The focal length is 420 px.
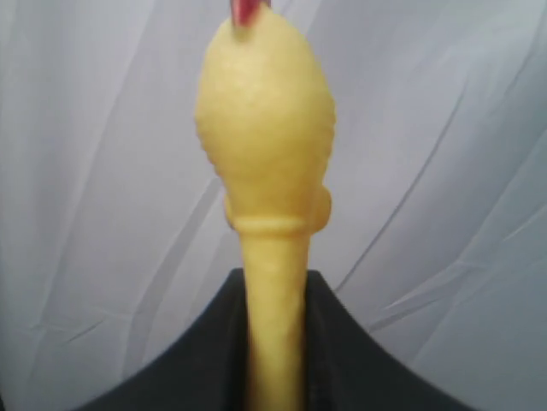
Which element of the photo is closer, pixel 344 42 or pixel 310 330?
pixel 310 330

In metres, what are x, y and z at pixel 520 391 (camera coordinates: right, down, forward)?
(0.296, 0.245, 0.505)

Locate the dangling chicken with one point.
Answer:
(263, 128)

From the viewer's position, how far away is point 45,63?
1.263 feet

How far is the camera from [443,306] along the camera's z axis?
18.37 inches

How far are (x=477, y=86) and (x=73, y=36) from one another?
0.36 m

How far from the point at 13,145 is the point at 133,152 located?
0.404ft

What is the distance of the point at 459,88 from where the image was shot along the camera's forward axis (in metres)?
0.38

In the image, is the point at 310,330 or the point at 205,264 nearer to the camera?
the point at 310,330

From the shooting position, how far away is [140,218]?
427mm

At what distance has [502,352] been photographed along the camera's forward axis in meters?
0.49

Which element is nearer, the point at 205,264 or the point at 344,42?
the point at 344,42

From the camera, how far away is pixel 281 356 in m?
0.10

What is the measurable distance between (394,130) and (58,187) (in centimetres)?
33.5

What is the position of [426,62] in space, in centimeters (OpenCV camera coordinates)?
(13.5, -10.9, 37.3)

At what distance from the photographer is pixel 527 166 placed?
1.339ft

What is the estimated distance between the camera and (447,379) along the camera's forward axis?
0.50 m

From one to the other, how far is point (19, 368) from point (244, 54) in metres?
0.58
